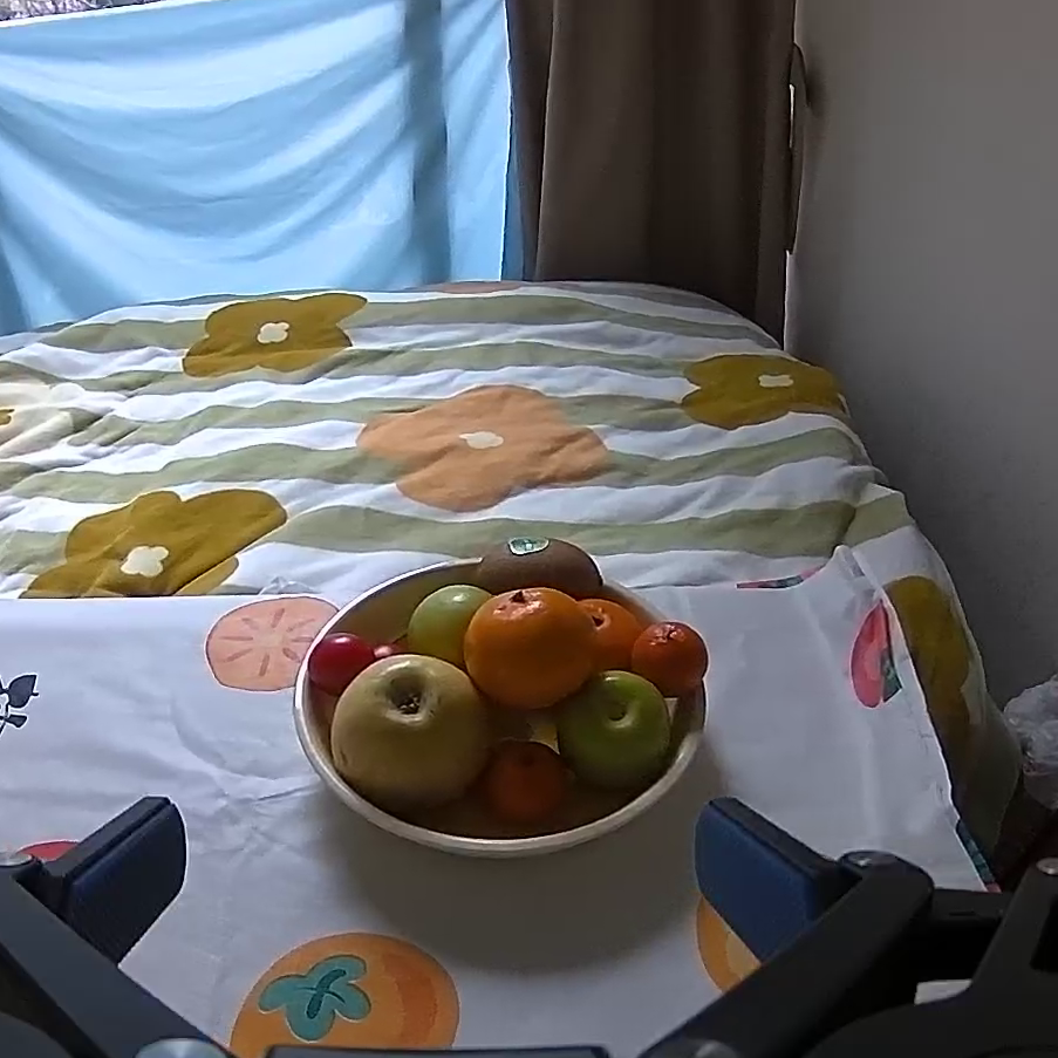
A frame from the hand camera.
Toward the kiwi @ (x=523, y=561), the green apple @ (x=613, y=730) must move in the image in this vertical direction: up.
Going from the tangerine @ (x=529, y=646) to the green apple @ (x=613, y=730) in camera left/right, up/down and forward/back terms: 3.7 cm right, 3.7 cm down and 0.3 cm back.
